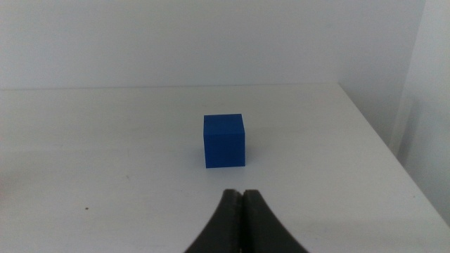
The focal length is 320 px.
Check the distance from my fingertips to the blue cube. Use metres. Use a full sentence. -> Measured at the fingertips, my distance to the blue cube is 0.261 m.
